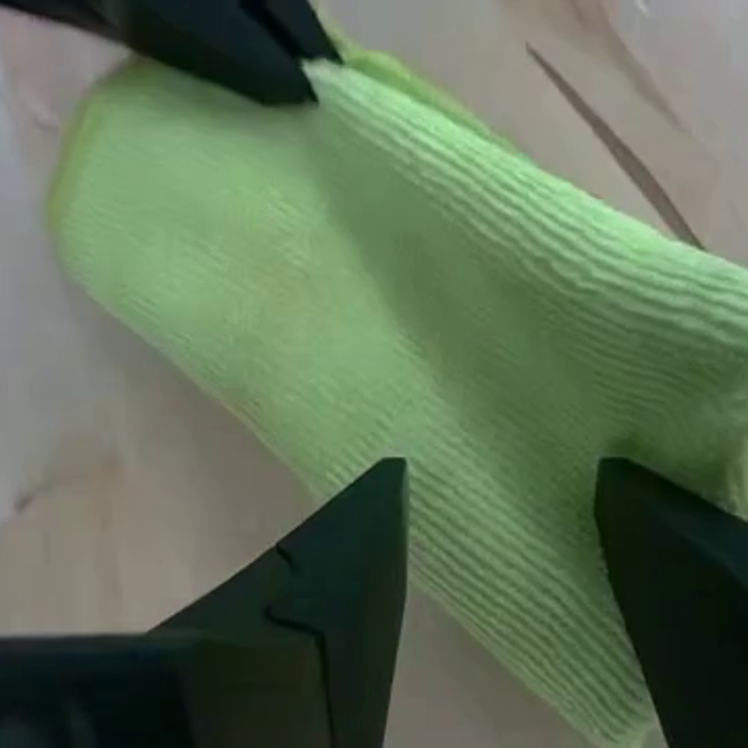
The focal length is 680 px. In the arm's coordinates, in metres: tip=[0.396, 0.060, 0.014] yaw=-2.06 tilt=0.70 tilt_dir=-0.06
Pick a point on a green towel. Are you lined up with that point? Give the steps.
Green towel: at (406, 300)
Spot straight below the gripper: (524, 490)
Gap right in the image ≈ -0.021 m
Gap up in the image ≈ 0.034 m
Image right, in the arm's axes = (cos(yaw), sin(yaw)) = (cos(-2.06), sin(-2.06)) = (-0.470, -0.883)
Image up, in the arm's axes = (-sin(yaw), cos(yaw)) = (0.883, -0.470)
Move = gap right × image right + gap up × image up = -0.021 × (-0.470, -0.883) + 0.034 × (0.883, -0.470) = (0.040, 0.003) m
Goal = tip + move = (0.396, 0.060) + (0.040, 0.003) = (0.436, 0.063) m
Distance to move = √(0.040² + 0.003²) = 0.040 m
Lined up (within 0.02 m)? 0.040 ≥ 0.02, so no
